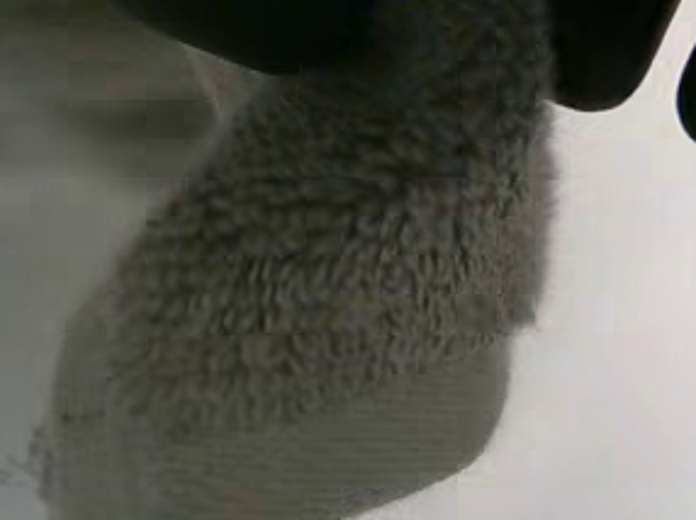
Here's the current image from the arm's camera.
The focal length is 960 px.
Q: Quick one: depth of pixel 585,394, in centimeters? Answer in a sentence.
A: From where the picture was taken, pixel 585,394 is about 31.1 cm away.
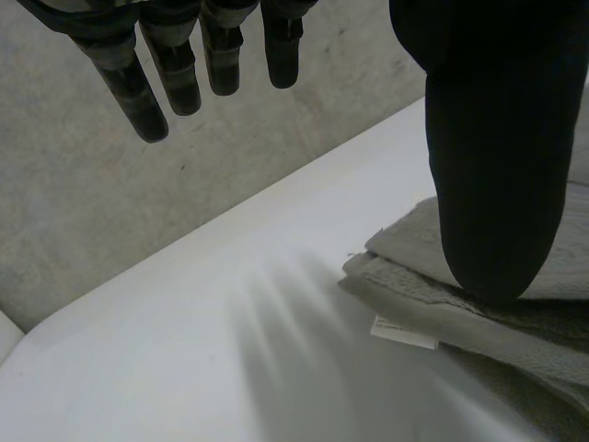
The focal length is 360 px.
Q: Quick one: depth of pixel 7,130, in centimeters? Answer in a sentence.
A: From where the picture was taken, pixel 7,130 is about 51.6 cm away.
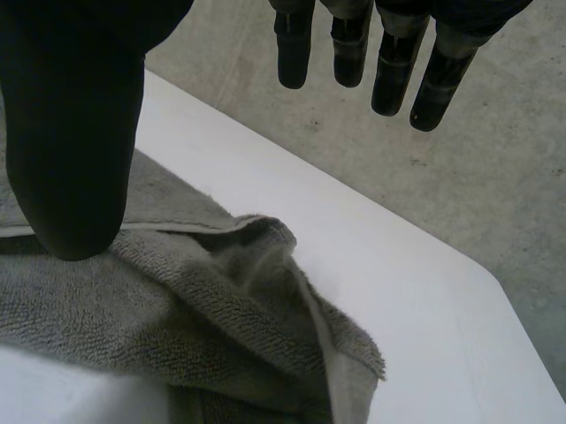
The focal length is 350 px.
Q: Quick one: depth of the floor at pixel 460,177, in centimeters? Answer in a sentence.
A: From where the picture was taken, the floor at pixel 460,177 is about 63.8 cm away.
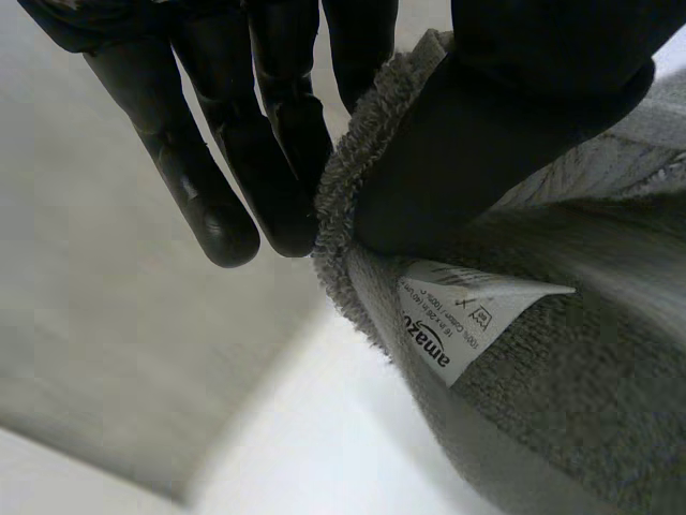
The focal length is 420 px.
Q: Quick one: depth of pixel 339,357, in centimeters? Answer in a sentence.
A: From where the picture was taken, pixel 339,357 is about 50.6 cm away.
